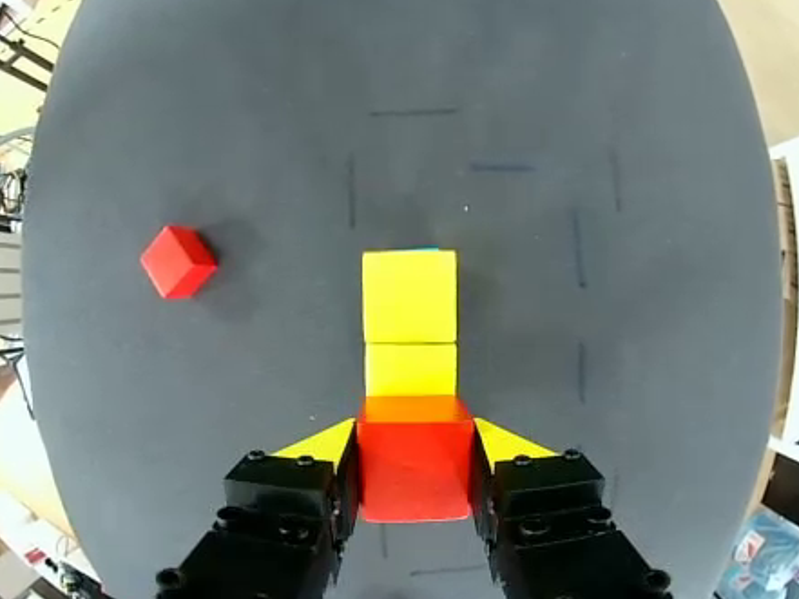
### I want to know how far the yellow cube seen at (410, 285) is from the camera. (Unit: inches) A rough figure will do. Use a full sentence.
In camera coordinates, the yellow cube seen at (410, 285) has a depth of 5 inches.

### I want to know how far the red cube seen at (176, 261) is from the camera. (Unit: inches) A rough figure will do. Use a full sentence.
In camera coordinates, the red cube seen at (176, 261) has a depth of 7 inches.

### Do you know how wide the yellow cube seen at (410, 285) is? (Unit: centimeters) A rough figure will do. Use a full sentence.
The breadth of the yellow cube seen at (410, 285) is about 3 centimeters.

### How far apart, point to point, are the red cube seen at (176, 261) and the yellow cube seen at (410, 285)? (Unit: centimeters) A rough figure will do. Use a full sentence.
A string stretched from the red cube seen at (176, 261) to the yellow cube seen at (410, 285) would measure 14 centimeters.

